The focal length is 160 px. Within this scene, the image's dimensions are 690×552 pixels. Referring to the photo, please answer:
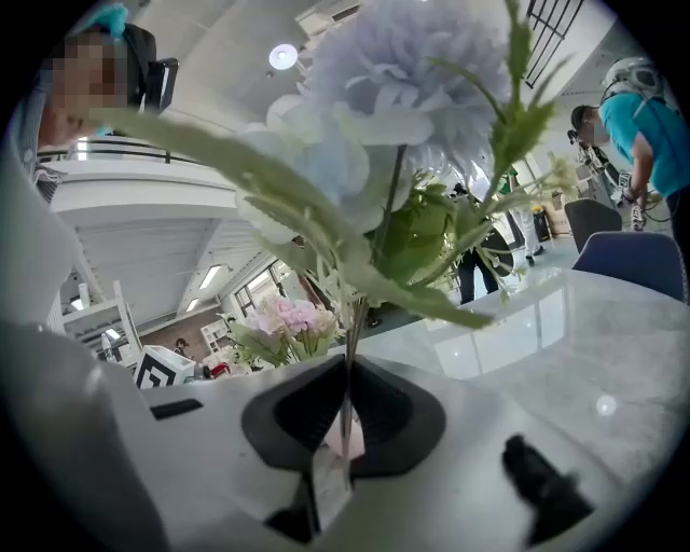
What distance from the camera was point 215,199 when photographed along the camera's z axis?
1.53 meters

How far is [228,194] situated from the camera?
5.604ft

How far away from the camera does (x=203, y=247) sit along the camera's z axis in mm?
2147
